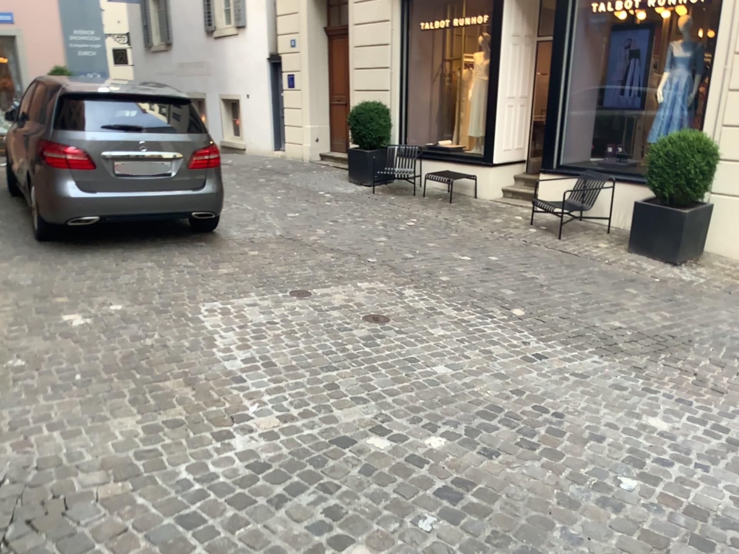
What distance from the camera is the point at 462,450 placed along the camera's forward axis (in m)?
2.73

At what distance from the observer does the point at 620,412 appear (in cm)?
329

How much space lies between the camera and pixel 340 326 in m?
4.24

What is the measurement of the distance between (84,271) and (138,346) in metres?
1.74

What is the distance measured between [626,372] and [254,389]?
7.85 ft

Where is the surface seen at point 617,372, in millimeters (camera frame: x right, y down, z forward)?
(1638, 611, 3904)

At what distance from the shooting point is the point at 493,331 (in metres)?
4.46

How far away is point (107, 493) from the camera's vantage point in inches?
85.9

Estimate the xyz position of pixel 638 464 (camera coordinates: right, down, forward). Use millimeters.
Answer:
(1244, 848, 2746)

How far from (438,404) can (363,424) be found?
1.62 feet

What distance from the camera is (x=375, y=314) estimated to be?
179 inches

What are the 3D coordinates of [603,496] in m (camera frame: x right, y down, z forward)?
(0.98, 0.89, 2.47)

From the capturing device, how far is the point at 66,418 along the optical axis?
2.69 meters

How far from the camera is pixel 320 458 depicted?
255 centimetres

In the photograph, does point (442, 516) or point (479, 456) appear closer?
point (442, 516)

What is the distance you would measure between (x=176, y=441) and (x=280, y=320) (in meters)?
1.72

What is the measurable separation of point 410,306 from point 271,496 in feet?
8.98

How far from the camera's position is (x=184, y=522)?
6.77ft

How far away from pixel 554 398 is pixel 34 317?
324cm
